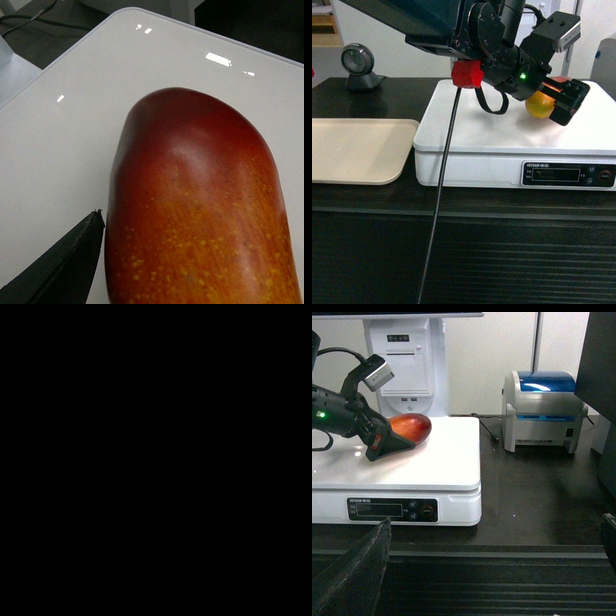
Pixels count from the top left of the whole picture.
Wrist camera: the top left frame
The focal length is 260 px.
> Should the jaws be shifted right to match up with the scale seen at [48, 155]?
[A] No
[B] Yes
A
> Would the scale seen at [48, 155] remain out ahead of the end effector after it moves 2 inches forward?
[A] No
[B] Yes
B
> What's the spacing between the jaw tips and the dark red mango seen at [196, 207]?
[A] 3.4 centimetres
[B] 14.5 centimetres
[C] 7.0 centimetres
A
